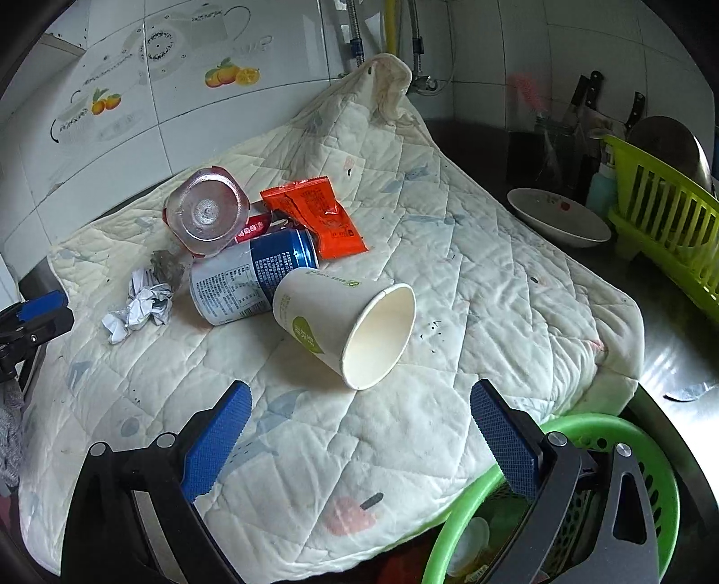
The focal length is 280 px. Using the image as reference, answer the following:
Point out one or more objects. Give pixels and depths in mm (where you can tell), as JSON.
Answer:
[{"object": "paper ball", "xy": [142, 301], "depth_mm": 203}, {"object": "orange wrapper", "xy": [321, 216], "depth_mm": 292}, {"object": "green dish rack", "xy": [665, 211]}, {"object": "cup", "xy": [346, 321], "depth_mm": 147}, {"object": "can", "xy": [252, 281], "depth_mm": 211}, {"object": "white bowl", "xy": [557, 216], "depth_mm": 363}]

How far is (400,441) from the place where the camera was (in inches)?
5.96

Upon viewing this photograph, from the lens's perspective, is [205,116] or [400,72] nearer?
[400,72]

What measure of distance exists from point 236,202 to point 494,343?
0.23 metres

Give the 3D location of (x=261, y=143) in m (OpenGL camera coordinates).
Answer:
(-0.169, 0.283, -0.402)

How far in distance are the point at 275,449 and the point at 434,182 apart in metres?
0.41

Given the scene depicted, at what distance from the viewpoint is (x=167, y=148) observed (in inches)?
13.51

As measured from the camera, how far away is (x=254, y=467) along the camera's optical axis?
0.468 feet

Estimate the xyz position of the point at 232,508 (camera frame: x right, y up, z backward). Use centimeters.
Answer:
(-7.7, -12.4, -12.2)

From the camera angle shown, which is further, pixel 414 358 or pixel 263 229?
pixel 263 229

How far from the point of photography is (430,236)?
1.042 feet

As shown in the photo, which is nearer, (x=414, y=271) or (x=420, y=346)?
(x=420, y=346)

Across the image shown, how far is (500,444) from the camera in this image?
0.254 ft

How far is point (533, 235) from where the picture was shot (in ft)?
0.98

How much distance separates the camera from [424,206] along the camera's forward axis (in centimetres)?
36.8

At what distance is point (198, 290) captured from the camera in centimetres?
20.0

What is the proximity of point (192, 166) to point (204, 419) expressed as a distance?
490mm

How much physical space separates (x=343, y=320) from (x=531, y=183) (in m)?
0.60
